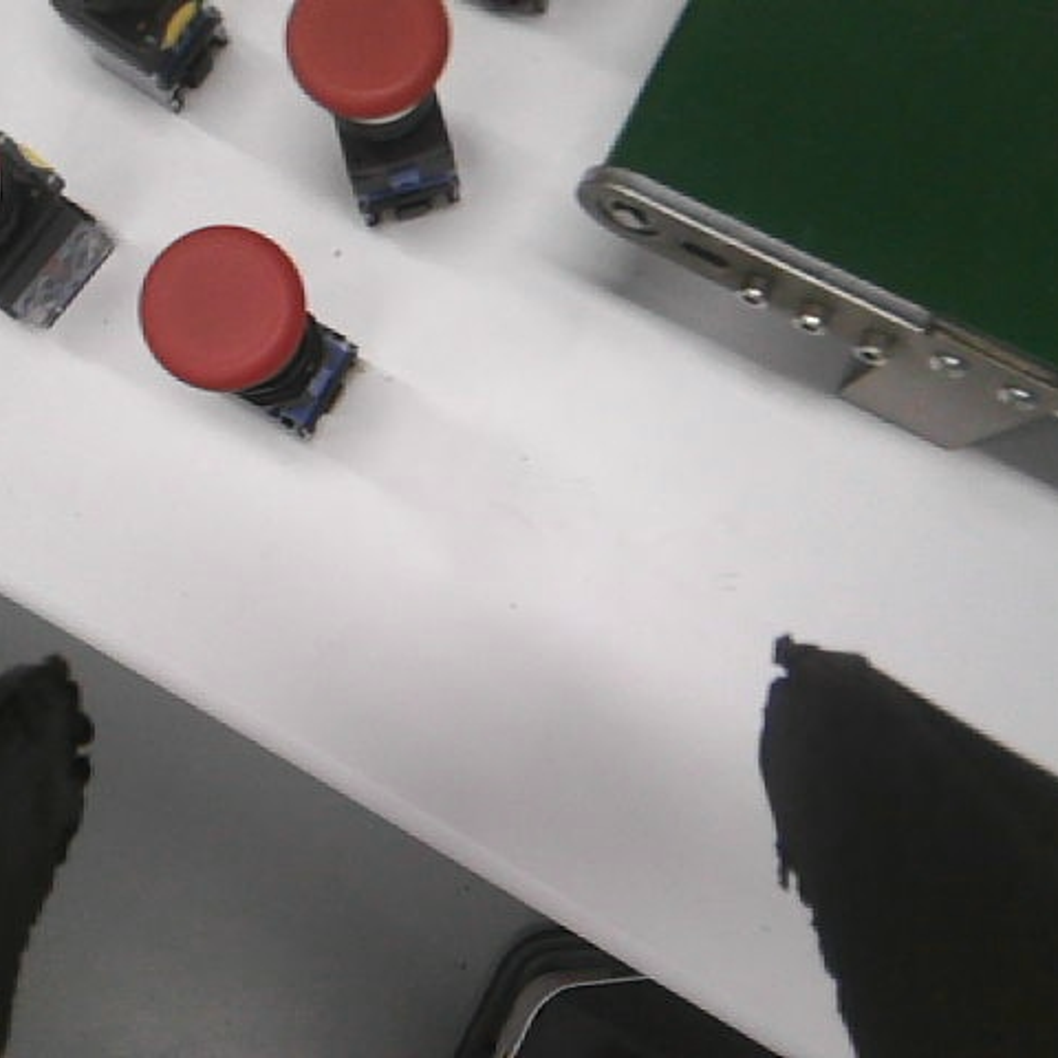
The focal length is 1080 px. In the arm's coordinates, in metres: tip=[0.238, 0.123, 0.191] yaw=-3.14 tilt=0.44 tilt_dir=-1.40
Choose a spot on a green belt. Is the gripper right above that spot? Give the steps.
Green belt: pixel (902, 153)
Going straight down, the gripper lands at: (452, 658)
Gap right in the image ≈ 0.096 m
Gap up in the image ≈ 0.119 m
Image right, in the arm's axes = (cos(yaw), sin(yaw)) = (cos(-3.14), sin(-3.14)) = (-1.000, -0.002)
Image up, in the arm's axes = (-sin(yaw), cos(yaw)) = (0.002, -1.000)
Move = gap right · image right + gap up · image up = 0.096 · (-1.000, -0.002) + 0.119 · (0.002, -1.000) = (-0.096, -0.119) m
New position = tip + move = (0.238, 0.123) + (-0.096, -0.119) = (0.142, 0.004) m
Length of the move = √((-0.096)² + (-0.119)²) = 0.153 m
Lined up (within 0.02 m)? 0.153 ≥ 0.02, so no
